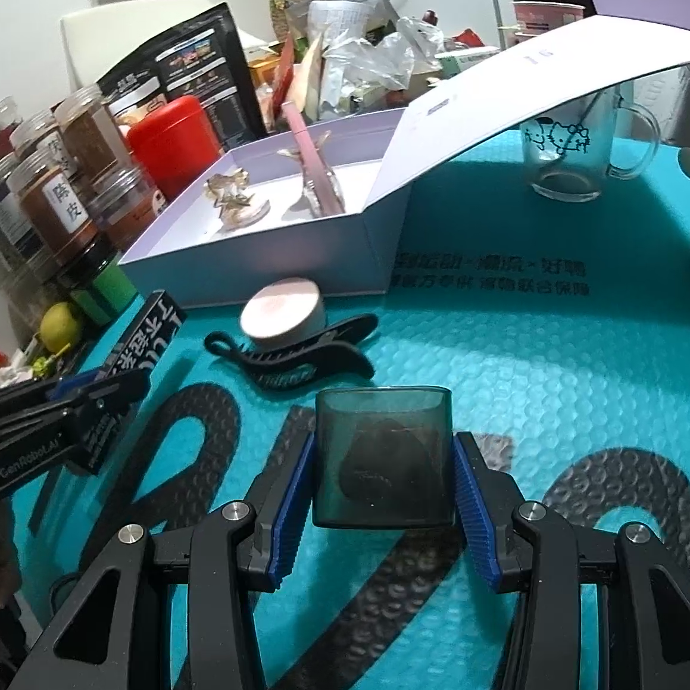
Input: Can you tell whether the smoky translucent case is broader than 2 cm?
Output: Yep.
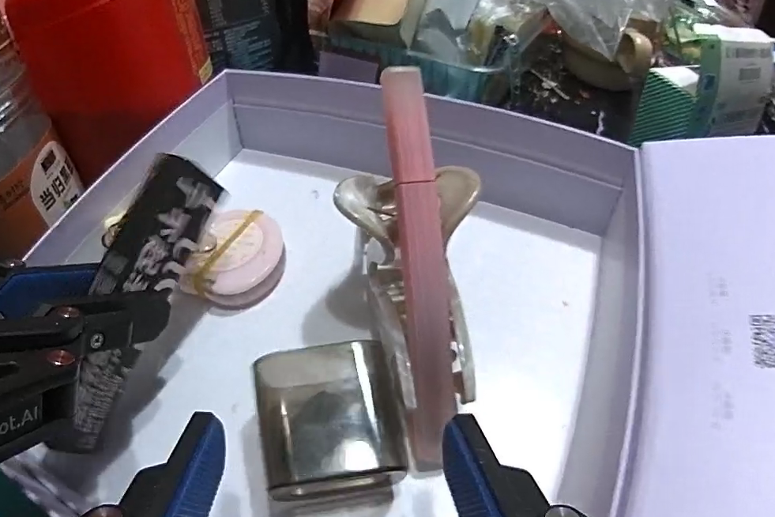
Input: Can you tell whether the smoky case is broader than 10 cm?
Output: Nope.
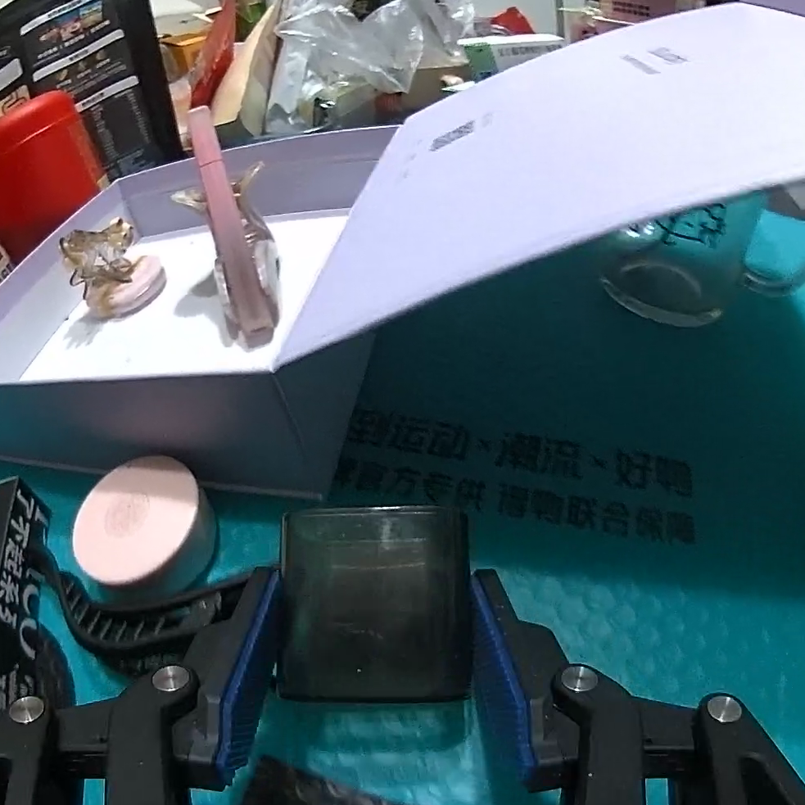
Input: Can you tell whether the dark translucent square case is broader than 2.9 cm?
Output: Yep.
